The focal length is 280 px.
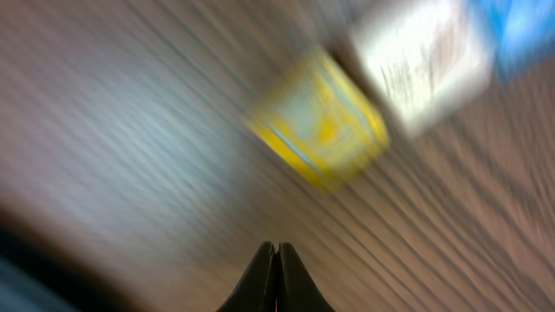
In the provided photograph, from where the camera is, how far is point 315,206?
0.133 metres

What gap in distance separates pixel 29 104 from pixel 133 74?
1.86 inches

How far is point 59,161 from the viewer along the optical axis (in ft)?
0.407

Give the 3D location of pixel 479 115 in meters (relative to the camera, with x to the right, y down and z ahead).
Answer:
(0.084, -0.016, 0.115)

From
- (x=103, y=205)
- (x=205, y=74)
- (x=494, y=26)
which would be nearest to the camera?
(x=494, y=26)

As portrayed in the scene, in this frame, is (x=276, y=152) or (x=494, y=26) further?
(x=276, y=152)

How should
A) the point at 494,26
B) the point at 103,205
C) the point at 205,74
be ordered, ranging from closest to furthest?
the point at 494,26 → the point at 205,74 → the point at 103,205

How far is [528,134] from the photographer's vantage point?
11.8cm

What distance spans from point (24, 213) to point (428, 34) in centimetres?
18.4

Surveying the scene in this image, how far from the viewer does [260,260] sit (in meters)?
0.078

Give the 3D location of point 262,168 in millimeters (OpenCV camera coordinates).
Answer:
(-6, 6, 125)

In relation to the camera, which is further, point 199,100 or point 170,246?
point 170,246

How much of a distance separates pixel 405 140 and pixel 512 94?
44 mm

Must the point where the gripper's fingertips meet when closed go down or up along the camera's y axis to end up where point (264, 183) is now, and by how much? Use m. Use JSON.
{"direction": "up", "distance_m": 0.022}

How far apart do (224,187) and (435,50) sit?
96mm

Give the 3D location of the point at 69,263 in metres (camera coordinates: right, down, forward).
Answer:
(-0.109, 0.057, 0.147)

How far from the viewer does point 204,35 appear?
103 mm

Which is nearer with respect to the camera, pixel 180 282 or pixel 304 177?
pixel 304 177

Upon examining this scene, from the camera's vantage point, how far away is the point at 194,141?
120 millimetres

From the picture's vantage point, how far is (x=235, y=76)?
0.109 metres

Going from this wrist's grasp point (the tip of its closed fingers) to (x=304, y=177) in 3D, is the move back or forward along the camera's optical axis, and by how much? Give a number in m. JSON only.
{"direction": "forward", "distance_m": 0.032}

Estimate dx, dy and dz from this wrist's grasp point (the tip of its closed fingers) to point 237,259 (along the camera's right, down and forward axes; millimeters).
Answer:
(-19, 20, 51)

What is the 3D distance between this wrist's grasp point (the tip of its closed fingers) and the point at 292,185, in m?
0.040

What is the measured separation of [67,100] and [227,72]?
2.64 inches

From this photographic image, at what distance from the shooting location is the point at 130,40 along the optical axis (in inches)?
4.10

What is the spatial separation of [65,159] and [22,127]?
20mm

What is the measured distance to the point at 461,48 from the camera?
7.6 centimetres
